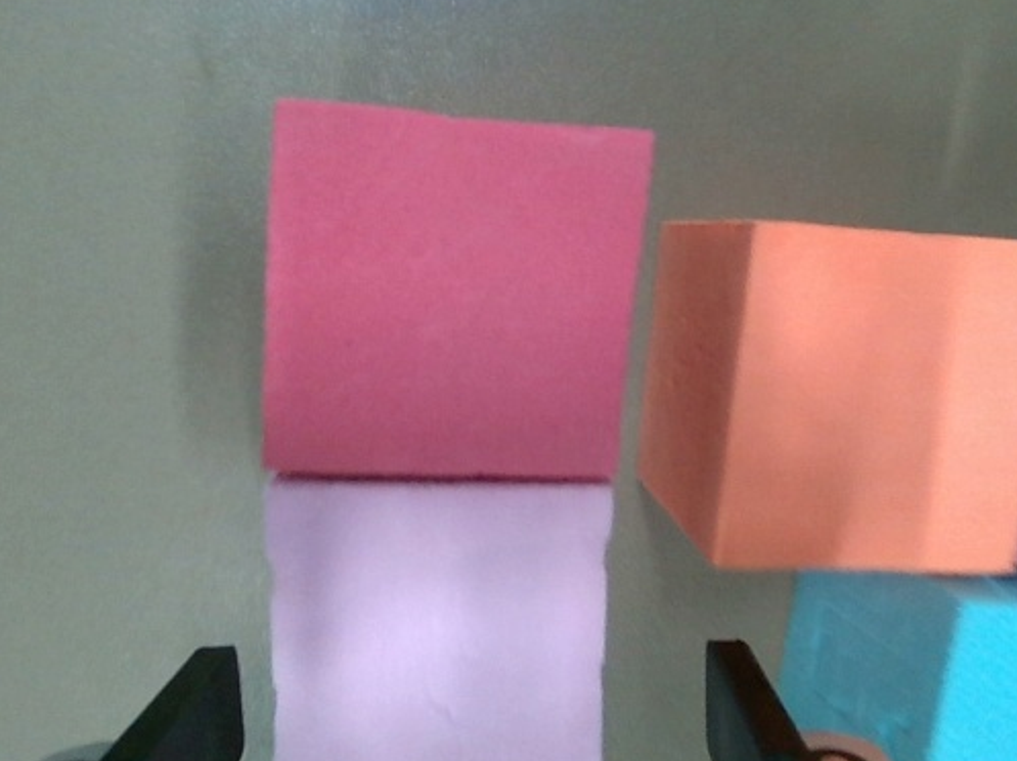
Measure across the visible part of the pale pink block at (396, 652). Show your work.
Physical span ≈ 5.6 cm
Edge pixels: (270, 651), (602, 656)
Apparent span = √((602 - 270)² + (656 - 651)²) = 332 px
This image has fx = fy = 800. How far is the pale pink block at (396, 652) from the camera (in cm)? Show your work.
Depth = focal length · physical span / apparent span = 800 · 5.6 / 332 = 13.5 cm
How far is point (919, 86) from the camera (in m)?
0.191
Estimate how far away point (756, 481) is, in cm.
14.1
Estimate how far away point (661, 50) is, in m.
0.183
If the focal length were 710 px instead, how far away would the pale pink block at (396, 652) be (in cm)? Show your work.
Depth = focal length · physical span / apparent span = 710 · 5.6 / 332 = 12.0 cm
